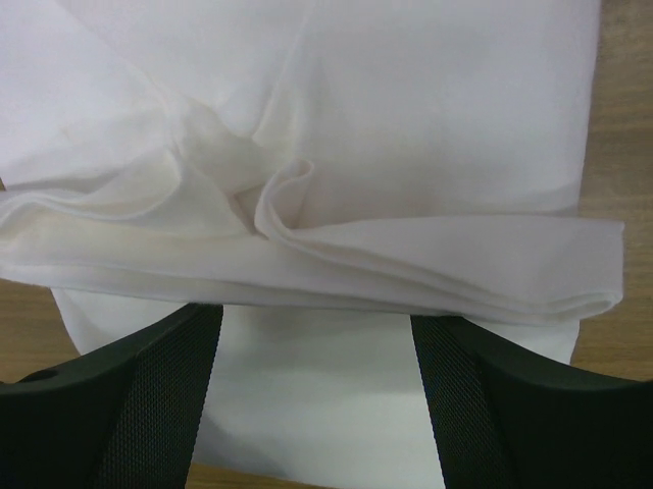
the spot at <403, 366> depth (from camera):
167 millimeters
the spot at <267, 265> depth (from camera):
135 millimeters
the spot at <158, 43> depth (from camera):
139 millimeters
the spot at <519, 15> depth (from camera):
115 millimeters
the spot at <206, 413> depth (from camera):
195 millimeters
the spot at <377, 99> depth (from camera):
132 millimeters
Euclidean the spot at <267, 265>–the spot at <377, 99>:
66 millimeters
